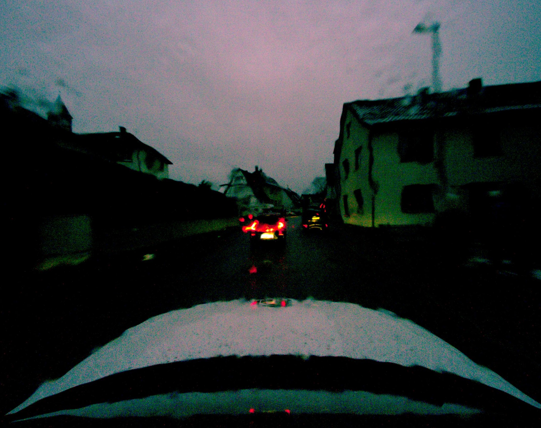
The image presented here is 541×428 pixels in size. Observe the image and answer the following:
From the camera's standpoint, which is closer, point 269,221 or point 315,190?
point 269,221

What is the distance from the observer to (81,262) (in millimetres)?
7122

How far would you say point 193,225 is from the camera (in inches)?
592

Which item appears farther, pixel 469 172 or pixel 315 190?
pixel 315 190

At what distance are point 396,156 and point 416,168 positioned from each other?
1.19 meters

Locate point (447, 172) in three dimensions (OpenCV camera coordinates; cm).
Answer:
(910, -209, 1237)

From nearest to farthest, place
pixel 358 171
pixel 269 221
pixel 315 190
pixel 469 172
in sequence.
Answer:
pixel 269 221 → pixel 469 172 → pixel 358 171 → pixel 315 190

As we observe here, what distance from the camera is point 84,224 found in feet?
23.7

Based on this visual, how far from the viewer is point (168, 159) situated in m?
37.6

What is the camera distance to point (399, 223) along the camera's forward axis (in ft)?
42.1

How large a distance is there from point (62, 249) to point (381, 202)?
526 inches

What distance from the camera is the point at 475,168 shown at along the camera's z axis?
1212 cm

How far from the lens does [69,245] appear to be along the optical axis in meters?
6.75

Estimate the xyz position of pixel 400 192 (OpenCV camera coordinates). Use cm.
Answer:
(691, -110, 1281)

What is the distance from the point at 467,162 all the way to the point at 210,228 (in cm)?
1585

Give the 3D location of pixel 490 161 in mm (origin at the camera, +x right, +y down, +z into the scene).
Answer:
(10949, -2550, 11980)

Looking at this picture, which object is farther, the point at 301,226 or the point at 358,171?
the point at 301,226

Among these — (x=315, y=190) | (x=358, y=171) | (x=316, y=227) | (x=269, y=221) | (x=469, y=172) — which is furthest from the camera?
(x=315, y=190)

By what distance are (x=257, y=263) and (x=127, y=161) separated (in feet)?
87.4

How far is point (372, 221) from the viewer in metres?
12.7

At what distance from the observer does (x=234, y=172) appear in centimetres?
5200

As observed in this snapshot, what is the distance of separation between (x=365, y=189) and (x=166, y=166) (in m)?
33.1

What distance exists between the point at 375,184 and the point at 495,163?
568 cm
